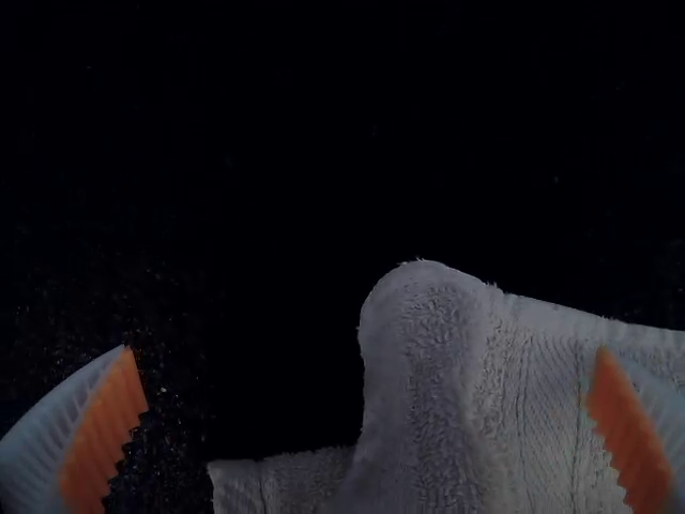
**I'm checking: the spot at pixel 503,334 further than 6 cm from the camera?**
yes

**From the camera's point of view, which is nearer: the spot at pixel 512,393 or the spot at pixel 72,408? Tell me briefly.**
The spot at pixel 72,408 sits closer.

**Compare the spot at pixel 71,458 with the spot at pixel 59,285: which one is closer to the camera? Tell me briefly.**
The spot at pixel 71,458.

**Could you estimate how far the spot at pixel 20,387 is from the camera? Tell me briefly.**
14.9 cm or so.

**Give an estimate of the distance between the spot at pixel 512,393 and the spot at pixel 503,334. Tell me briefly.**
Around 1.7 cm, point to point.

**How far is the spot at pixel 182,429 from me, looking through this camera? Tell me briefly.**
Approximately 15.5 cm.

**How far do you reckon the spot at pixel 20,387 is from the spot at pixel 59,285? Tell me briefly.**
Somewhere around 3.7 cm.

